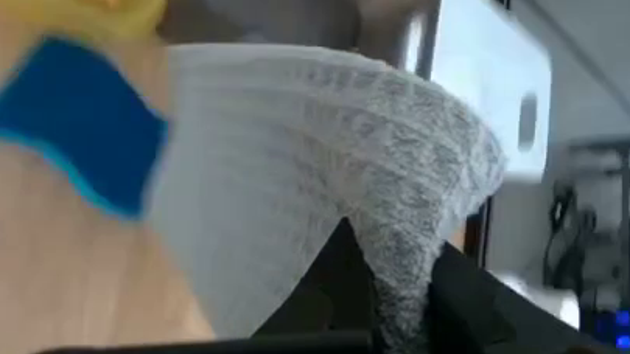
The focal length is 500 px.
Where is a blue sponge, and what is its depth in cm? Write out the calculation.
Location: (67, 111)
Edges: (59, 166), (116, 70)
Apparent size = √((116 - 59)² + (166 - 70)²) = 112 px
True size ≈ 6.1 cm
Depth = focal length × true size / apparent size = 500 × 6.1 / 112 = 27.2 cm
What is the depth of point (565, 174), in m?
2.847
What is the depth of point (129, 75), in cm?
30.4
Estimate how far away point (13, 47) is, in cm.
26.2
